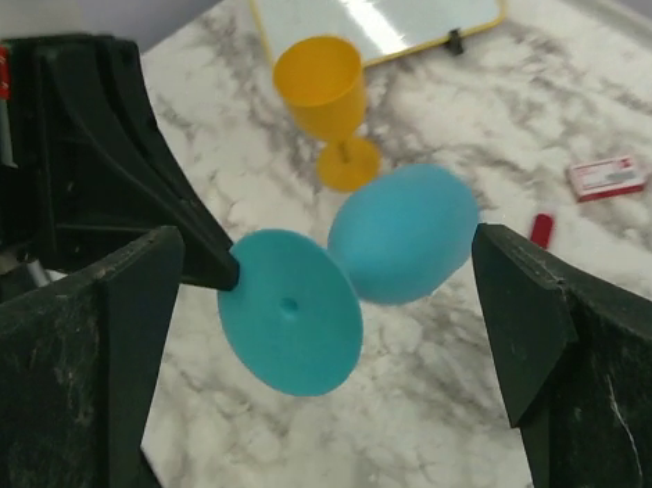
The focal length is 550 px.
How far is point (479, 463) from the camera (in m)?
0.46
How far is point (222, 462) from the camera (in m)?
0.49
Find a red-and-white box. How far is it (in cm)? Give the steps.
Location: (616, 176)
Edge pixels: (571, 184), (644, 171)
Apparent size = √((644 − 571)² + (184 − 171)²) = 74 px
Real size ≈ 7.4 cm
Depth = focal length × real size / apparent size = 550 × 7.4 / 74 = 55.0 cm
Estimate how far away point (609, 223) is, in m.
0.55
